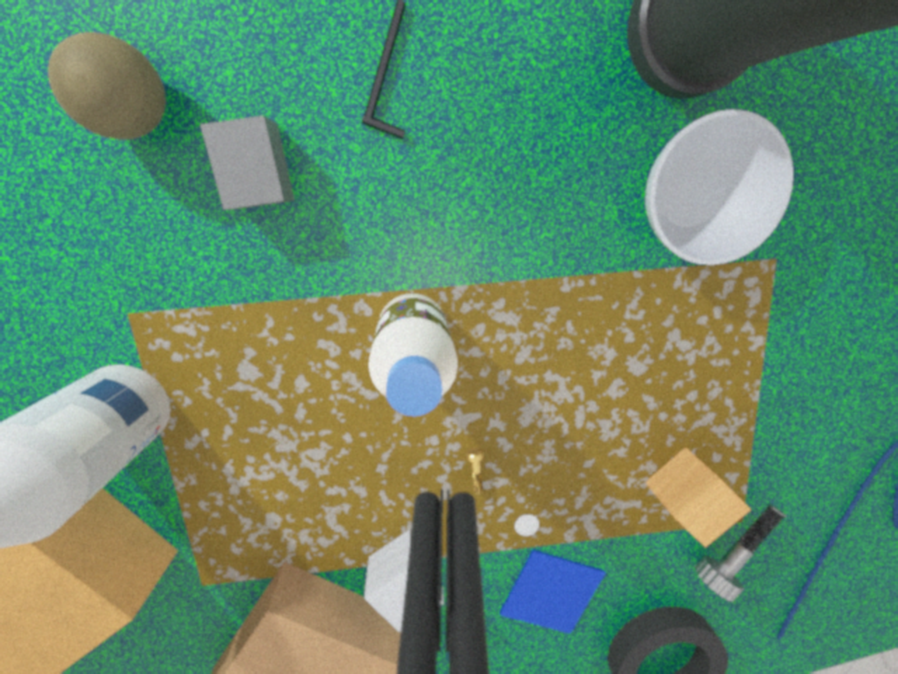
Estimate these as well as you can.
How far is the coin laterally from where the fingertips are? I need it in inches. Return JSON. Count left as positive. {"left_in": -3}
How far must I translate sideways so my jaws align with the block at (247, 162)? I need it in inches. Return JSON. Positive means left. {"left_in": 5}
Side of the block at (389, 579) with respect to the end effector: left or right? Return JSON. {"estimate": "left"}
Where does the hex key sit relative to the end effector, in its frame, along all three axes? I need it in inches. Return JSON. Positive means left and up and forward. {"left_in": 2, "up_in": 6, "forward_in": 9}
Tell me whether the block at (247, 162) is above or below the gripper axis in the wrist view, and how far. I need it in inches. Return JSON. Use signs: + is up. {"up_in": 4}
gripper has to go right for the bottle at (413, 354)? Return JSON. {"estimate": false}
